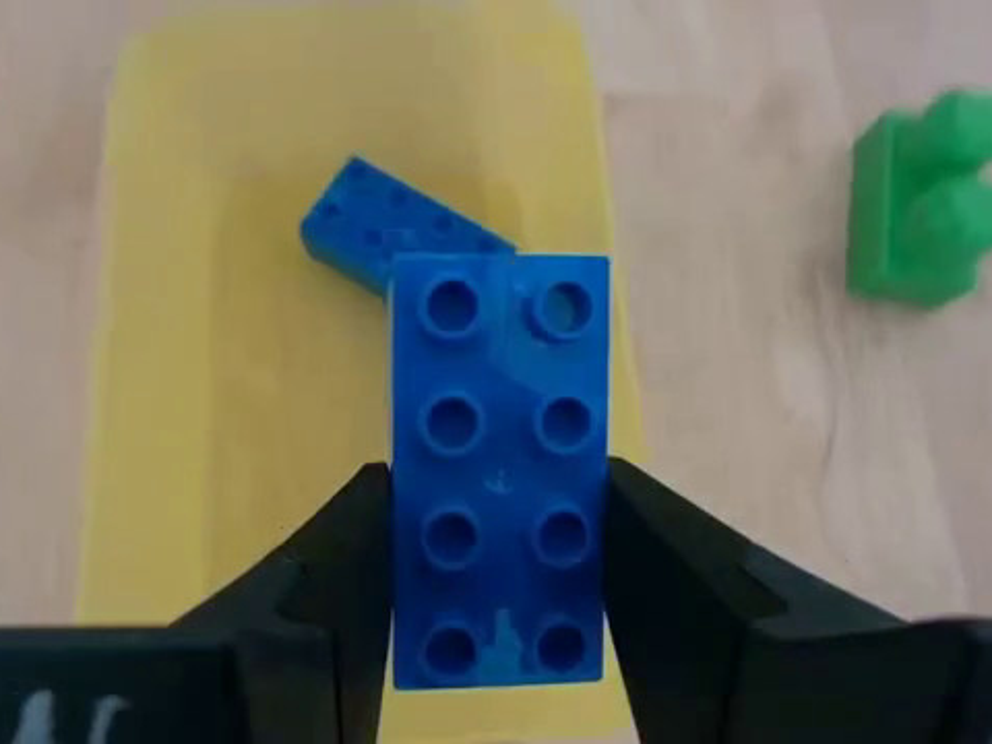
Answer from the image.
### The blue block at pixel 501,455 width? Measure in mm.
around 30 millimeters

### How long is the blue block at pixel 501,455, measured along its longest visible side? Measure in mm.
around 60 millimeters

